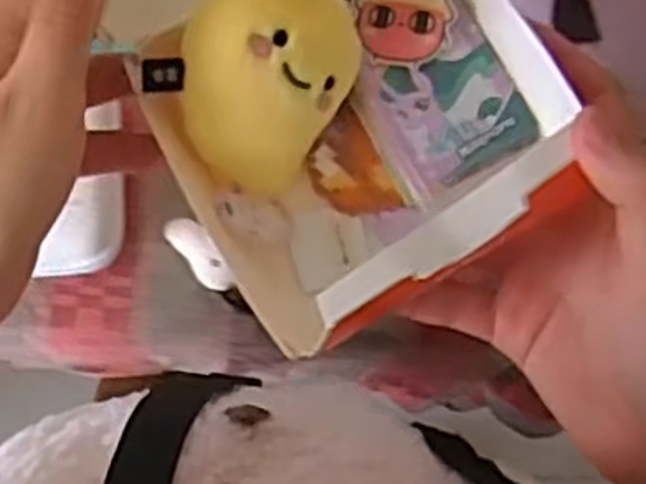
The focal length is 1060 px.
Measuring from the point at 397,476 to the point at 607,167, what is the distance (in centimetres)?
18.7

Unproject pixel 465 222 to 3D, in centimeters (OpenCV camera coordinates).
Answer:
(4.0, -0.6, 30.0)

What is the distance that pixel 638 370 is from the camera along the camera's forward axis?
12.38 inches

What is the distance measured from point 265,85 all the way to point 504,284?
0.11 m

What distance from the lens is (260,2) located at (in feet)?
1.06

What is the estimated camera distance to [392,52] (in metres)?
0.36

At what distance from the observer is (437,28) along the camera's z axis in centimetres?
35.5

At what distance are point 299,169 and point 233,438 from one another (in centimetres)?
14.6

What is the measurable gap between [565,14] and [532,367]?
20.0cm

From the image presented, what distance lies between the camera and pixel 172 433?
448 mm

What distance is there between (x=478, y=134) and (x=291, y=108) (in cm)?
6.6

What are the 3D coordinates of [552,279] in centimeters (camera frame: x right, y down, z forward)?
(7.8, 1.3, 36.0)

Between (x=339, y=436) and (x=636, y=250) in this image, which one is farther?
(x=339, y=436)

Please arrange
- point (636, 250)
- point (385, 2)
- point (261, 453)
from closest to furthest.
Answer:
point (636, 250) < point (385, 2) < point (261, 453)

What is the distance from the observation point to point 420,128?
355 millimetres

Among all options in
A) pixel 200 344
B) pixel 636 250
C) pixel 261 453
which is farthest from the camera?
pixel 200 344

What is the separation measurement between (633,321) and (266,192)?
12.4 centimetres

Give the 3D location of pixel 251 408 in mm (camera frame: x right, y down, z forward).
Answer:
(-31, 73, 464)

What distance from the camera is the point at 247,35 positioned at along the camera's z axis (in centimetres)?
32.2

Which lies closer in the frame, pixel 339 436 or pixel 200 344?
pixel 339 436

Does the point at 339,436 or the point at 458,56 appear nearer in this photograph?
the point at 458,56

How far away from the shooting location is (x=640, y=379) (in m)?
0.32

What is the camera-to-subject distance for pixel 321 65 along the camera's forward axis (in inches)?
13.22
